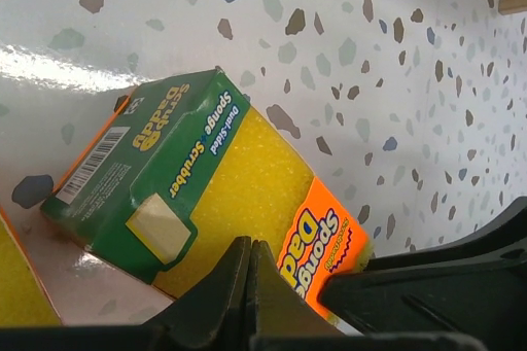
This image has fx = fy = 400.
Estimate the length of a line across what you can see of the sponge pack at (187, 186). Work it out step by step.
Real size ≈ 11.5 cm
Edge pixels: (108, 123), (318, 292)
Size in pixels = sqrt((318 - 108)^2 + (292 - 123)^2) = 270 px
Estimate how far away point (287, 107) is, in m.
0.24
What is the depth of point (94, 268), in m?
0.18
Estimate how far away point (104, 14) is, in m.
0.17
